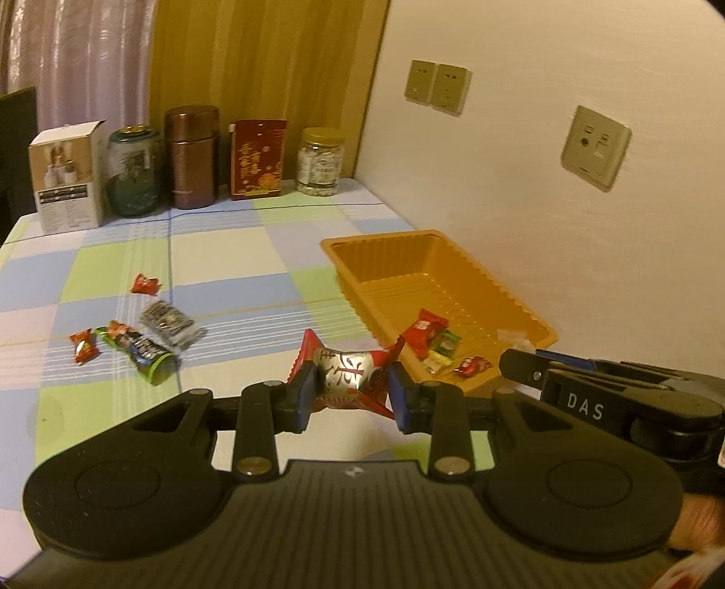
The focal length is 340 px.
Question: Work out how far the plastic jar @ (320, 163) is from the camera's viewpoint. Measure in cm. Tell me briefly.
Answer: Maybe 68.0 cm.

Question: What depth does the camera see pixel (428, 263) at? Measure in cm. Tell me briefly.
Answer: Close to 53.7 cm.

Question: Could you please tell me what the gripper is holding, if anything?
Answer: The gripper is holding a shiny red wrapped item between its two fingers.

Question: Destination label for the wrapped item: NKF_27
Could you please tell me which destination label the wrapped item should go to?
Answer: NKF_27

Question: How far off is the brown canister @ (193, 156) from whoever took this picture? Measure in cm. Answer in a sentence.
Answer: It's about 54.7 cm away.

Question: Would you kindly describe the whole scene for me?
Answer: A black two-fingered gripper reaches over a table beside a plain wall with switches or sockets on it. Several small wrapped items lie on the table to the left, and an orange-yellow tray on the right has more of them inside. Jars, a canister and boxes stand along the back in front of curtains.

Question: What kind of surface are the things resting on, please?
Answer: They are on a table with a checked covering in pale blue, green and cream.

